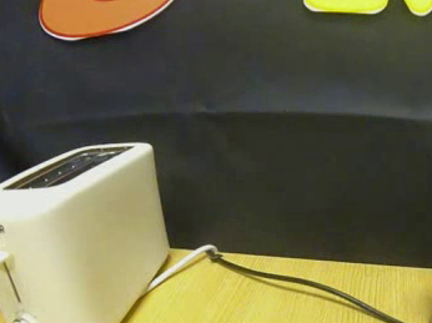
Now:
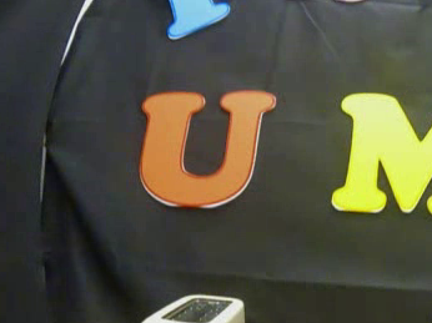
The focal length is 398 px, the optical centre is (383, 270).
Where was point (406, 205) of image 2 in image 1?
[418, 6]
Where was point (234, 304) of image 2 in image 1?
[132, 151]
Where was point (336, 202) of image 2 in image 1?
[311, 2]
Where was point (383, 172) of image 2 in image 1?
out of view
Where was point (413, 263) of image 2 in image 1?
[429, 86]
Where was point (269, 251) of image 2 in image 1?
[206, 79]
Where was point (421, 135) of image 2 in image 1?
out of view
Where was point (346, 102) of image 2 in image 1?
out of view
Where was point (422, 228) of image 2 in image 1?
out of view
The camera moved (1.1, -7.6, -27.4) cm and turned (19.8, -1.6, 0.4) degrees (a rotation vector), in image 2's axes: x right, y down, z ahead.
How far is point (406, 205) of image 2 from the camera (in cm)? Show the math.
Match in image 1: (418, 6)
Lens distortion: too large to triangulate
Depth by eye ~ 80.2 cm
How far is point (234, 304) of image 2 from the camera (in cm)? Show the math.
Match in image 1: (132, 151)
Lens distortion: too large to triangulate
Depth by eye ~ 62.9 cm
